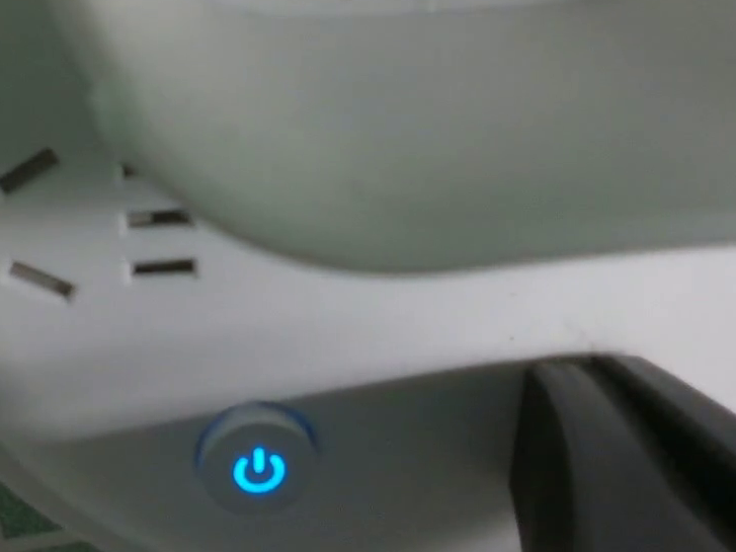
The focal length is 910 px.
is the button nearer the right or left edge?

left

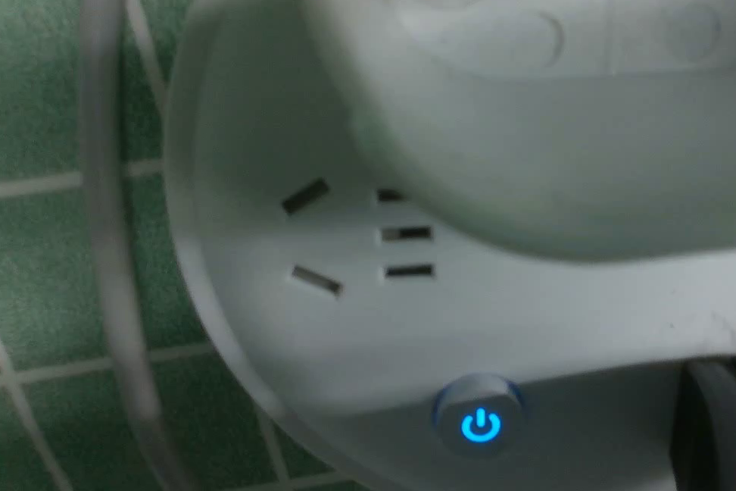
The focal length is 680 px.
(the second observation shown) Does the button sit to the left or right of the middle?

right

